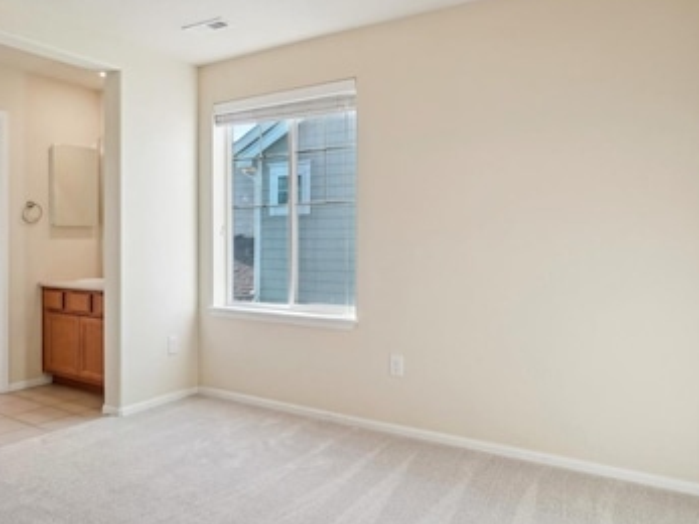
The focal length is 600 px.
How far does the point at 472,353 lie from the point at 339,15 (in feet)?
7.07

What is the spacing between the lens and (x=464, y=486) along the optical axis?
295 cm

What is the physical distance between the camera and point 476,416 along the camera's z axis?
3.46 metres

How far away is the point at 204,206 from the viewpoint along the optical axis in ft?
14.9

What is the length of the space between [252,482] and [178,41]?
289cm

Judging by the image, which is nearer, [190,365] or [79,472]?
[79,472]

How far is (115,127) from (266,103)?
41.5 inches

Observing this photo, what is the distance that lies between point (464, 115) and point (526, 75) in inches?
15.4

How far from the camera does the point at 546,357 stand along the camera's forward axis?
3.25m

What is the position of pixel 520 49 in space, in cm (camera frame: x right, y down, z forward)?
(91, -115, 327)

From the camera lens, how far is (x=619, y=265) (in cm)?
305

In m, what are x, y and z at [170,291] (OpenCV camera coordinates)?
(-1.34, 0.21, 4.35)

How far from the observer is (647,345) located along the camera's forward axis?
118 inches

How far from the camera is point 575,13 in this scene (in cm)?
312

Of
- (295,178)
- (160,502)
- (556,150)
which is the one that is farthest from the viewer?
(295,178)

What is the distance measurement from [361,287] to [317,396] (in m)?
0.83

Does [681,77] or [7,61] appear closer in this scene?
[681,77]

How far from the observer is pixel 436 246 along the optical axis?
3567 mm

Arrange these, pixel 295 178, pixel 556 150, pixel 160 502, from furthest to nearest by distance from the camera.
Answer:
pixel 295 178, pixel 556 150, pixel 160 502

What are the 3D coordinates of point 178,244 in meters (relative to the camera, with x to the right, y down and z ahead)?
(-1.30, -0.13, 4.41)

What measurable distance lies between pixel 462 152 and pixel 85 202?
347cm

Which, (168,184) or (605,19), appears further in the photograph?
(168,184)

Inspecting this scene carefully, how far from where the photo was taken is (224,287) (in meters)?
4.60
